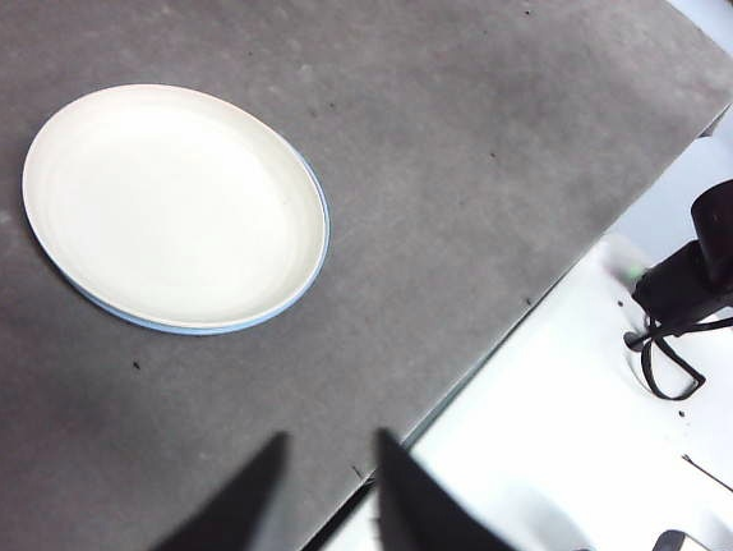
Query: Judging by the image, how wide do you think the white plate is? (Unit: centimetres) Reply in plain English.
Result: About 21.4 cm, judging by the image.
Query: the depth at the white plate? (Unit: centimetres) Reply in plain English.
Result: Estimated at 42.6 cm.
